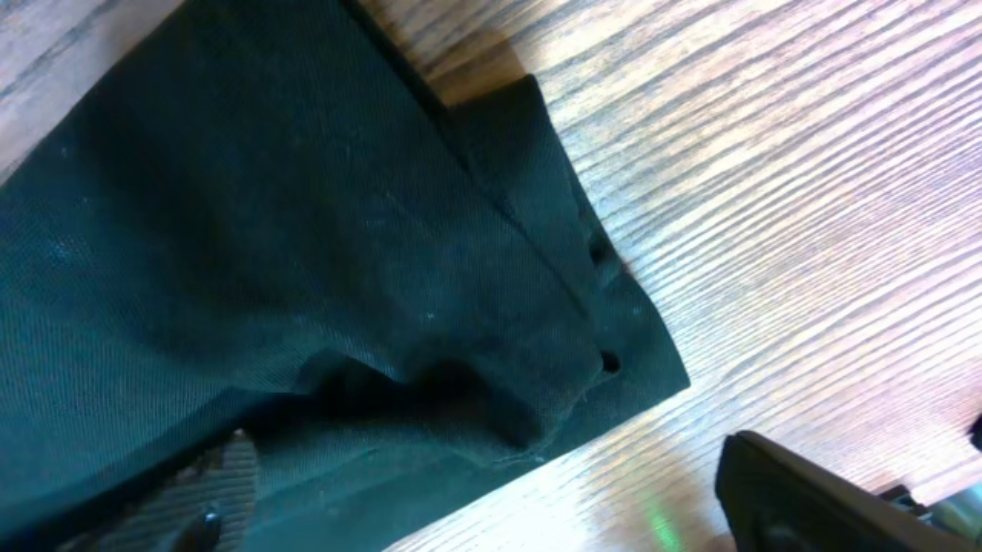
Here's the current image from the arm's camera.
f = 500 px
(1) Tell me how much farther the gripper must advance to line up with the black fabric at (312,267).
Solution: 0.047 metres
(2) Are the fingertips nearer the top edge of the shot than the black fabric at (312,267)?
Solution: no
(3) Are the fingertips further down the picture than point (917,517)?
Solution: no
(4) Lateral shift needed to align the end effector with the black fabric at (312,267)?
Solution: left by 0.046 metres
